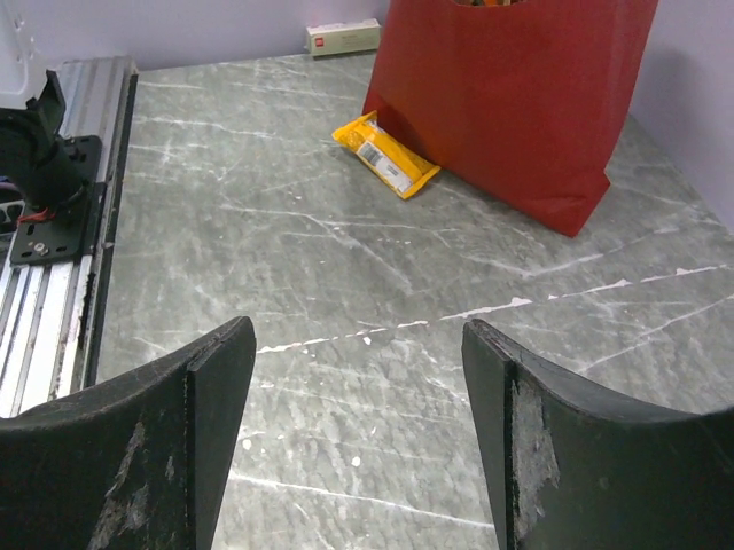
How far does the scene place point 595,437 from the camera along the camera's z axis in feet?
0.213

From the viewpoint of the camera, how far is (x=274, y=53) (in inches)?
29.36

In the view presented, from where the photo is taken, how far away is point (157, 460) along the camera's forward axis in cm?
7.9

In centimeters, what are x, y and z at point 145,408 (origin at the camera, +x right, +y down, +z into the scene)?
(-3.9, 2.3, 7.5)

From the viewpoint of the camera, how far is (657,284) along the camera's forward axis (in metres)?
0.485

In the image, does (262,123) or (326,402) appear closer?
(326,402)

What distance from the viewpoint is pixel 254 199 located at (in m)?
0.543

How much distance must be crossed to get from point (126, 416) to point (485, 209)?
0.512 meters

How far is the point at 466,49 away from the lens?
394mm

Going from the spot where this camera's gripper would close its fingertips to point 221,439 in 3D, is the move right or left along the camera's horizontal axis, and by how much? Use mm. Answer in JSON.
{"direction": "left", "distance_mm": 36}

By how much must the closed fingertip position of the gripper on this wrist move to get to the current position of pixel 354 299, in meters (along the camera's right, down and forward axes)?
(-0.018, 0.012, 0.318)

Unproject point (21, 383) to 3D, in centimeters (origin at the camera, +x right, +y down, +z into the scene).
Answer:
(-32.6, 10.3, 41.0)

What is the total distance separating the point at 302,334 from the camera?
1.459 ft

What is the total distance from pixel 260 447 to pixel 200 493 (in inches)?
12.11

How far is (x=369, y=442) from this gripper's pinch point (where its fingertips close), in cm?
27.2

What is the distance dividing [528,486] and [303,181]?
50.9 centimetres

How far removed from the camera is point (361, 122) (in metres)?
0.573

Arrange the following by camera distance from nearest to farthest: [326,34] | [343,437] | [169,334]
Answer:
[343,437] → [169,334] → [326,34]

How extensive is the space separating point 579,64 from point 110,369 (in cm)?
49.6

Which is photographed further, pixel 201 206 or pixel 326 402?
pixel 201 206

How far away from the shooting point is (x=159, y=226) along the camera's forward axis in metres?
0.517

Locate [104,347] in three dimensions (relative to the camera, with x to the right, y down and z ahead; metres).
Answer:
(-0.262, 0.074, 0.432)

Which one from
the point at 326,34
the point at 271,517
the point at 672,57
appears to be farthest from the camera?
the point at 326,34

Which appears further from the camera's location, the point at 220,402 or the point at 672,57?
the point at 672,57

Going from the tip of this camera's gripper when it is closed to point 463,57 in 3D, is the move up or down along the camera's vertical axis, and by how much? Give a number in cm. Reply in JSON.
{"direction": "up", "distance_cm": 20.8}

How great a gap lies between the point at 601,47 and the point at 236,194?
1.338ft

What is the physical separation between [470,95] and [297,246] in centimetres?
23.8
